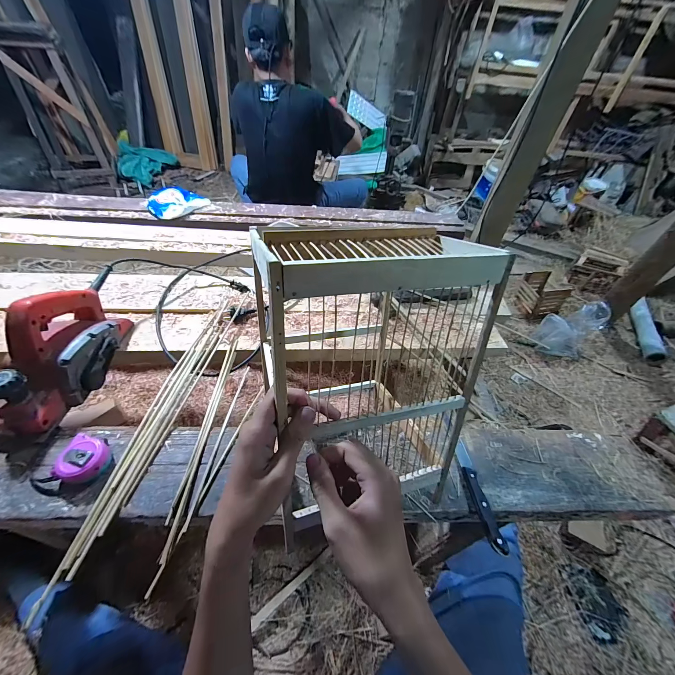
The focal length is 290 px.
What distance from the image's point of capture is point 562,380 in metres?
1.373

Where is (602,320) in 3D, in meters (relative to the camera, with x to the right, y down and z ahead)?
(1.269, -0.084, 1.377)

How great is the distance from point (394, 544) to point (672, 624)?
46.10 inches

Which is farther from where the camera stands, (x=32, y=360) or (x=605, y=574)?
(x=605, y=574)

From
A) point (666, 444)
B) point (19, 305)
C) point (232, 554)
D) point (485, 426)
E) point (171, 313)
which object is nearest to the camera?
point (232, 554)

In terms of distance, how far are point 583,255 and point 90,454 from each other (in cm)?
257.9

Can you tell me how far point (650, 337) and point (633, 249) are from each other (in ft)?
2.807

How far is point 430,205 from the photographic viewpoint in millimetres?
2364

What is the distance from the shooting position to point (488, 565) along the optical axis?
60.3 cm

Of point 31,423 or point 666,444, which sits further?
point 666,444

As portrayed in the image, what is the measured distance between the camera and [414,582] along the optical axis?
237 millimetres

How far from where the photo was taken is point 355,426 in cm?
28.6

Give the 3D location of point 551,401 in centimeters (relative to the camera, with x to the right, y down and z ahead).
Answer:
(93.8, 28.2, 125.9)

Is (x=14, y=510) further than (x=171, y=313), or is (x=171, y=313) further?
(x=171, y=313)

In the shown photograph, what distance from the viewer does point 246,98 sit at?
1.235 m

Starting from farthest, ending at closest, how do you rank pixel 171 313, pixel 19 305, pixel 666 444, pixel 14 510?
pixel 666 444, pixel 171 313, pixel 19 305, pixel 14 510

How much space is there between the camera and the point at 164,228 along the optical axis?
89.6cm

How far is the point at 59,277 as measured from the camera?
2.319 ft

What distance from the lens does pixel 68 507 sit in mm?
378

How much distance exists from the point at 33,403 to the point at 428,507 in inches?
23.72

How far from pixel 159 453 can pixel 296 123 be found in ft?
4.645

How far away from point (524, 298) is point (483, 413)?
1.402 m

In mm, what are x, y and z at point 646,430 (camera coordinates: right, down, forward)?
(1197, 362, 1115)
